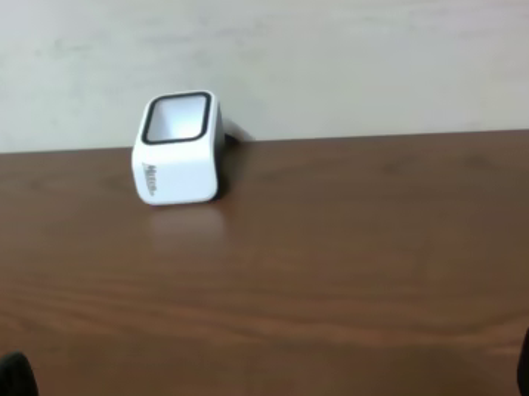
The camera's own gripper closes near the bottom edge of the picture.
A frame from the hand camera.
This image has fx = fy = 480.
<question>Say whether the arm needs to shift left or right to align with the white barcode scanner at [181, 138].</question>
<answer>Measured against the claw, the white barcode scanner at [181, 138] lies left.</answer>
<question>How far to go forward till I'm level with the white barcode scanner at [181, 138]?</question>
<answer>For the fingertips to be even with the white barcode scanner at [181, 138], the arm must advance 414 mm.</answer>
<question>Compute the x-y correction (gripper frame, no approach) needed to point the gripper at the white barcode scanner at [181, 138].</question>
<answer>To center the white barcode scanner at [181, 138] on the tool axis, the gripper moves 89 mm left and 70 mm down.</answer>
